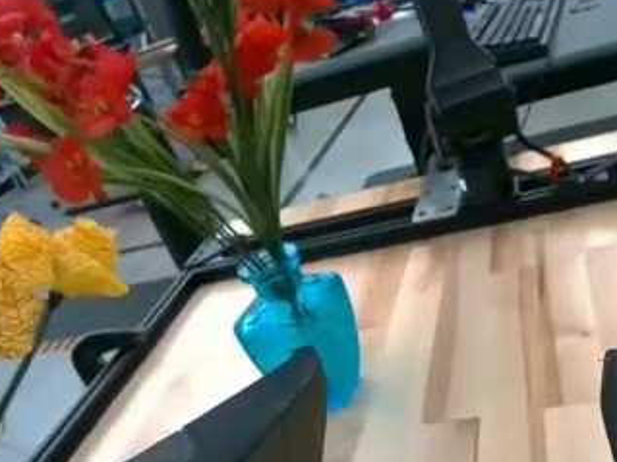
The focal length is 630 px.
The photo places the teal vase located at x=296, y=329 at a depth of 17.9 inches.
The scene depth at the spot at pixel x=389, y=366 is 19.7 inches.
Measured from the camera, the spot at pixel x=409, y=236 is 26.9 inches away.
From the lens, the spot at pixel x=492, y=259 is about 23.0 inches away.
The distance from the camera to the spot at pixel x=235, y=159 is 14.9 inches.
